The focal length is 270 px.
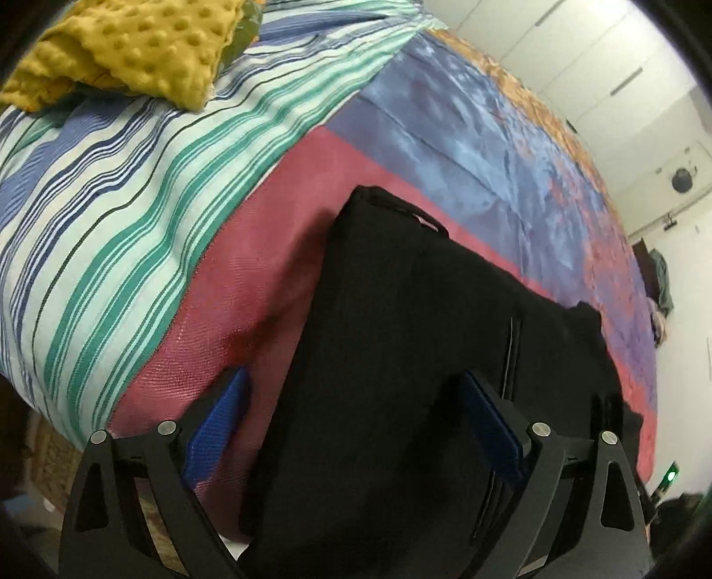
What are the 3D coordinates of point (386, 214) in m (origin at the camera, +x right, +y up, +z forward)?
(0.015, 0.034, 0.114)

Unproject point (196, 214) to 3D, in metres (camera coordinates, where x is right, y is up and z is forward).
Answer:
(-0.073, 0.038, 0.110)

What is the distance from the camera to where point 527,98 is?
691 mm

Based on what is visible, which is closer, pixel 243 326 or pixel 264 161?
pixel 243 326

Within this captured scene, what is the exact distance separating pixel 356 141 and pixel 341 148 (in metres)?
0.018

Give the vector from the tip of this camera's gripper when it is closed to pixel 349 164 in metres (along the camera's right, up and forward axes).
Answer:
(-0.001, 0.118, 0.032)

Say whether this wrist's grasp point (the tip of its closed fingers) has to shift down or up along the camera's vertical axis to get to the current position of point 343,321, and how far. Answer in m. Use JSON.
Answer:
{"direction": "up", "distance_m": 0.025}

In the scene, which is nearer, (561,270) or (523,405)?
(523,405)

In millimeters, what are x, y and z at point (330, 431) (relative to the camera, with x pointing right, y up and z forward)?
(-7, -46, 84)

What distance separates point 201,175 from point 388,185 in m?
0.116

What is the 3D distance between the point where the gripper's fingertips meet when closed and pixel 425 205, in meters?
0.121

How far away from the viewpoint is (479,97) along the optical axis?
0.338 meters

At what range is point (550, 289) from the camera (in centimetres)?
22.8

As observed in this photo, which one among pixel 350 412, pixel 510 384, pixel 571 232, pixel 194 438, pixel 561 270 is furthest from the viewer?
pixel 571 232

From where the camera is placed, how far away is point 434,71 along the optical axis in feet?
0.979

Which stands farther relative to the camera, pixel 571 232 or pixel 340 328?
pixel 571 232

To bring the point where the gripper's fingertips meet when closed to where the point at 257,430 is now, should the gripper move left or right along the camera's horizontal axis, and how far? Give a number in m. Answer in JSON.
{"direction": "left", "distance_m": 0.036}

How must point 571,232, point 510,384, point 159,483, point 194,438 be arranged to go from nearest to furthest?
point 159,483, point 194,438, point 510,384, point 571,232

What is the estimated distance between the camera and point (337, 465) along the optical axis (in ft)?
0.263

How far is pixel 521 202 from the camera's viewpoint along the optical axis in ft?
0.845

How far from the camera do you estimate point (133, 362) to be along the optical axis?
0.076 meters

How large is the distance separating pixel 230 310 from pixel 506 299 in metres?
0.130

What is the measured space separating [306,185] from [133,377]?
4.96 inches

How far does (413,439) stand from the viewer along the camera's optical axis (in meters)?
0.092

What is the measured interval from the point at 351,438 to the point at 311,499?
27mm

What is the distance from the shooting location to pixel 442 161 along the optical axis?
0.210 meters

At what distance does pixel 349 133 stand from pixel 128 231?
156mm
